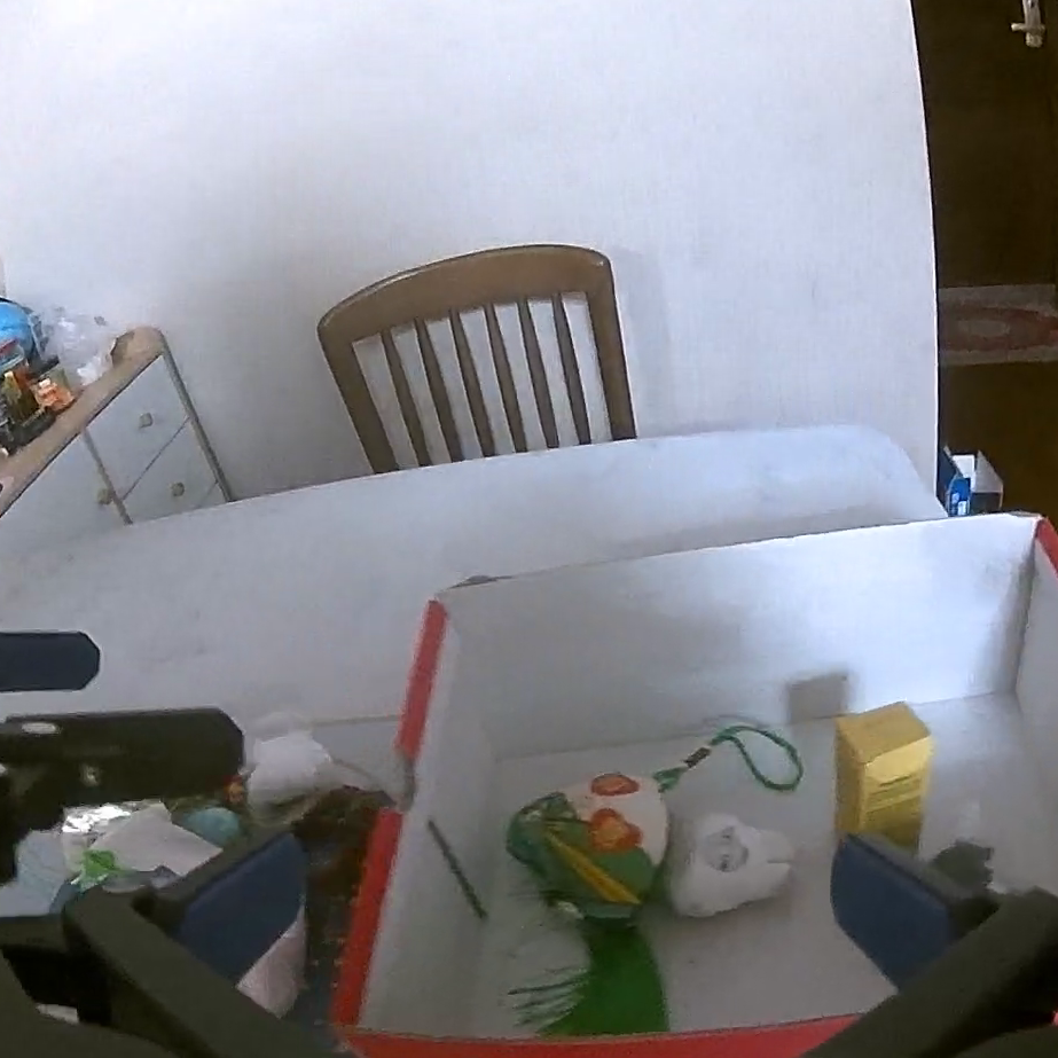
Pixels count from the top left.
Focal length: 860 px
The white plush toy at (727, 863) measures 51 millimetres across.
